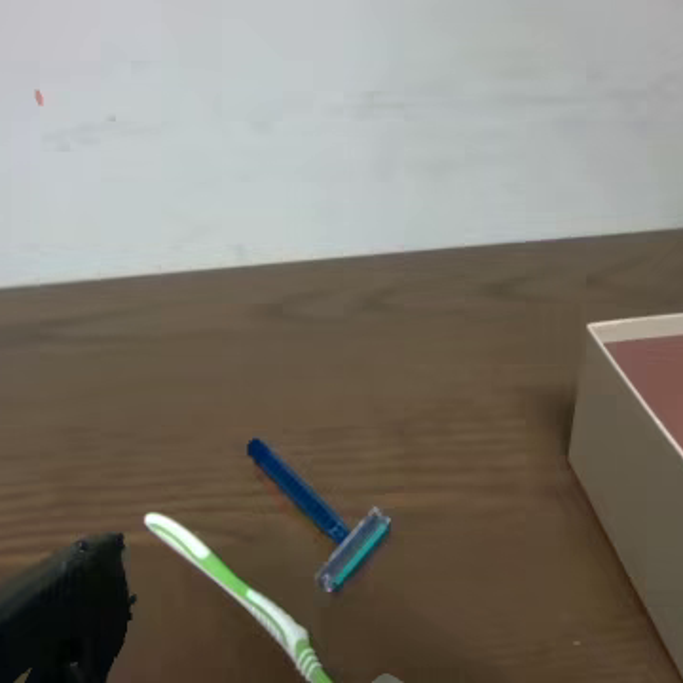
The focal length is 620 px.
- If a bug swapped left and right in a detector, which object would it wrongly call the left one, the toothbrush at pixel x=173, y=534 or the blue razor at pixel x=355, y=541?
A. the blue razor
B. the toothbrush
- A. the blue razor
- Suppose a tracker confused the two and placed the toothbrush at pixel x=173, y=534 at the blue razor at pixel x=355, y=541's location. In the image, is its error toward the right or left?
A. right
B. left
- A. right
